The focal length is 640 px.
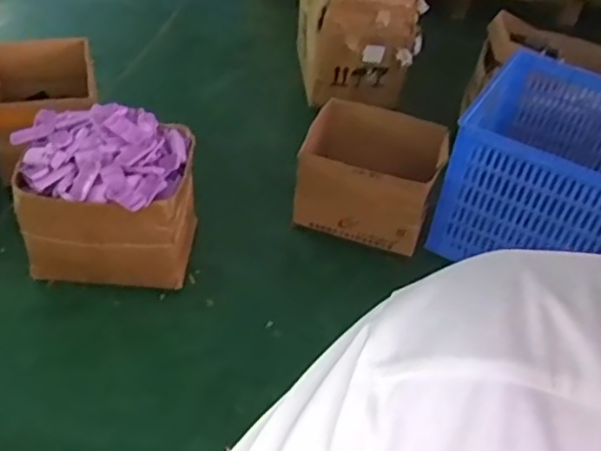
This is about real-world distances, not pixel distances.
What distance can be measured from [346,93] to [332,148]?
41.4cm

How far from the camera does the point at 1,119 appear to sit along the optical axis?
4.897 feet

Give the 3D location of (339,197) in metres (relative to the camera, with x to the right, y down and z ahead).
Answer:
(0.087, -0.063, 1.442)

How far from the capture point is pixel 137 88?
1.909 metres

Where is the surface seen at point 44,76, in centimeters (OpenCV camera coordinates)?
(-68.8, -40.1, 172.9)

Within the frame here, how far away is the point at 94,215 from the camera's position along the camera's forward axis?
1.280 meters

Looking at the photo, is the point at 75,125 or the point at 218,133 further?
the point at 218,133

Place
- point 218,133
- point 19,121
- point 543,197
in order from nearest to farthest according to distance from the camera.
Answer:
1. point 543,197
2. point 19,121
3. point 218,133

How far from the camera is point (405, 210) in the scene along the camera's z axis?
1441 millimetres

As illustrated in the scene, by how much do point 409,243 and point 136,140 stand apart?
64.4cm

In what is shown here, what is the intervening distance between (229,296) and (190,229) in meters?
0.178

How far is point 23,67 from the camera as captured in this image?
171.8cm

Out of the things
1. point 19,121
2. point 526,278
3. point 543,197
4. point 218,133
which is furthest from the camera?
point 218,133

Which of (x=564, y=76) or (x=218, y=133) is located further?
(x=218, y=133)

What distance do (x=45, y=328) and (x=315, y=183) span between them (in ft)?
2.135

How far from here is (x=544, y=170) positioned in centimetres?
128.7

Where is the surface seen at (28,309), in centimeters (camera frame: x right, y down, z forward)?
(-55.2, 17.0, 130.2)

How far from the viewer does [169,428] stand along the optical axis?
1.165m

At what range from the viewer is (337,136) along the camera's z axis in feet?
4.876

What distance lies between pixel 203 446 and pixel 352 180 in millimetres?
623

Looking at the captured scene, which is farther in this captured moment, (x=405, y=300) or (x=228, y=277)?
(x=228, y=277)

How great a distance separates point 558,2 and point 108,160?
68.42 inches

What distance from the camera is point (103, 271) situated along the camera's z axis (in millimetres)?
1398
